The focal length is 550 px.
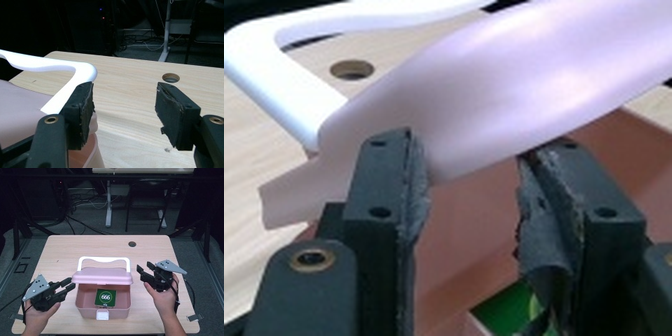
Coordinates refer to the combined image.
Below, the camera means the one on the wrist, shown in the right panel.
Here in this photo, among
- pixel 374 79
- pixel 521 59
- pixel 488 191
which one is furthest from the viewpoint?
pixel 374 79

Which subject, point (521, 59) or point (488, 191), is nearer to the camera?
point (521, 59)

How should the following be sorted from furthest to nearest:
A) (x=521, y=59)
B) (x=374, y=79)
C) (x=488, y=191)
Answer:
(x=374, y=79) → (x=488, y=191) → (x=521, y=59)

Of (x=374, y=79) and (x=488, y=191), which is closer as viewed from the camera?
(x=488, y=191)

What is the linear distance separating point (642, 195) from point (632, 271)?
269 mm

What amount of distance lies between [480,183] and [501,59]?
251 millimetres

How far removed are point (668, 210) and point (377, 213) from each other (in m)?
0.282

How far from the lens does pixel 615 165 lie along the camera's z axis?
0.334 m

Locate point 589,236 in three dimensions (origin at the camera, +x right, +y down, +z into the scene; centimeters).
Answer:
(1.9, 0.9, 7.6)

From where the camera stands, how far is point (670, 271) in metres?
0.070

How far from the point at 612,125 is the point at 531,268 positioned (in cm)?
26.0

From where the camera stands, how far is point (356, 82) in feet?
1.899

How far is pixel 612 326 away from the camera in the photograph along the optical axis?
3.19 inches

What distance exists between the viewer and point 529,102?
0.098m

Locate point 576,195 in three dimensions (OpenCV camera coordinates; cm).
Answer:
(1.9, 0.4, 8.2)

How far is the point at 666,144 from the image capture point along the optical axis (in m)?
0.308

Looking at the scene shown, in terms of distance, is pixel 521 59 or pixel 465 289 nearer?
pixel 521 59

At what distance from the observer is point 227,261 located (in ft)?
1.213

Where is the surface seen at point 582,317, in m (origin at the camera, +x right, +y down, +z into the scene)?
(0.019, 0.021, 0.080)

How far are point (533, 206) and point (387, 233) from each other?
0.028 meters

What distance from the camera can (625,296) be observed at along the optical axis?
7.8cm

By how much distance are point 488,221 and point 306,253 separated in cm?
29.4

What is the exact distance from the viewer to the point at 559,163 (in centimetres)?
9.3
